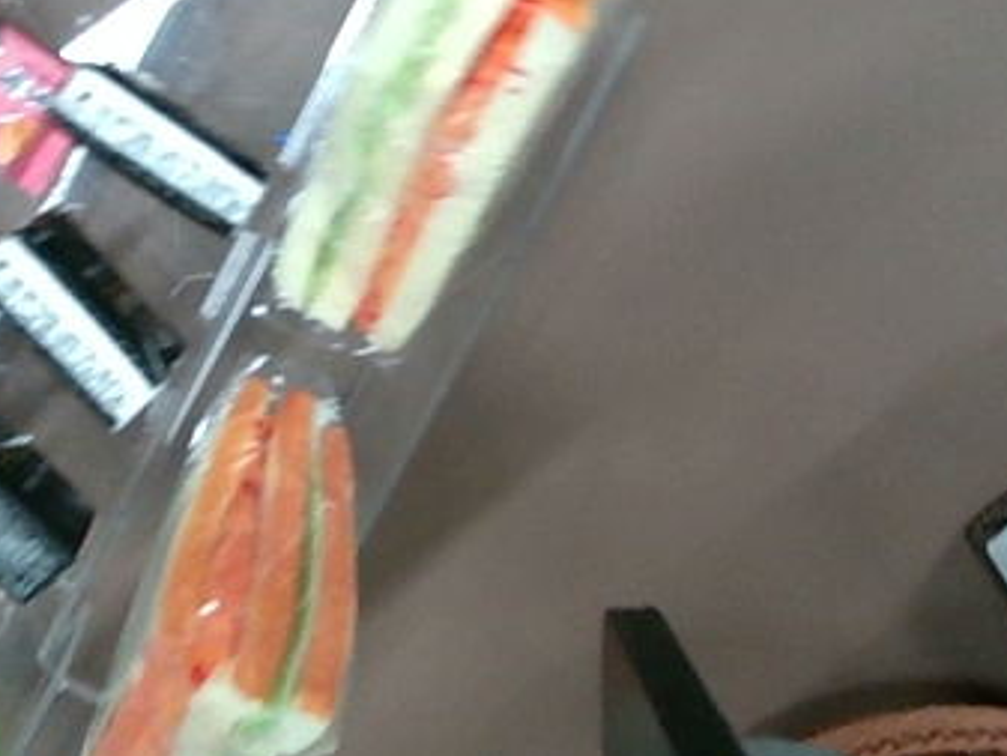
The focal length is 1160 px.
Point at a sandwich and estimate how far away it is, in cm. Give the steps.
Pixel: (443, 141)
Opposite edges: (349, 66), (522, 167)
Size in the image = √((522 - 349)² + (167 - 66)²) = 200 px
Actual size ≈ 5.2 cm
Depth = focal length · actual size / size in the image = 1160 · 5.2 / 200 = 30.2 cm
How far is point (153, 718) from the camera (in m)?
0.317
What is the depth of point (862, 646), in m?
0.545
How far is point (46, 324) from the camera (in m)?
0.384
